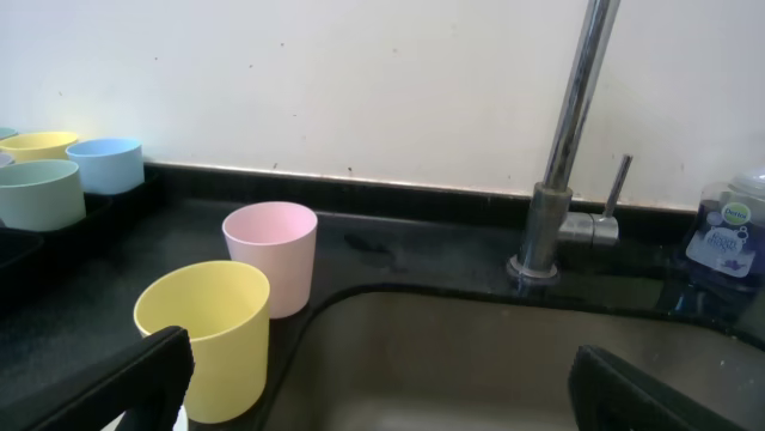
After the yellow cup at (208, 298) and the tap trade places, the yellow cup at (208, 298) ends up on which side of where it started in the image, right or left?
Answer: right
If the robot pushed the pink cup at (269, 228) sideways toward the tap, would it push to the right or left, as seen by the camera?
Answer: right
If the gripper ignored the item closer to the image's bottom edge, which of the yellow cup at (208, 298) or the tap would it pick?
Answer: the tap
